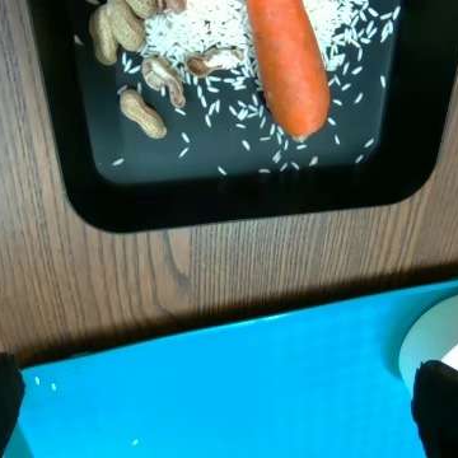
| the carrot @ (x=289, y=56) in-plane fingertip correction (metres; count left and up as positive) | [-0.03, 0.06] |
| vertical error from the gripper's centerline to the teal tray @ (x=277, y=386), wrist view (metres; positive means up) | -0.18 |
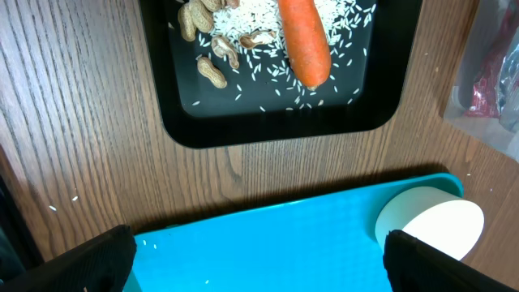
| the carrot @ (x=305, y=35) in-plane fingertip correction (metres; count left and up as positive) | [-0.03, 0.06] |
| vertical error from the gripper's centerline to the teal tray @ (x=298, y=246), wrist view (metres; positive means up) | -0.18 |
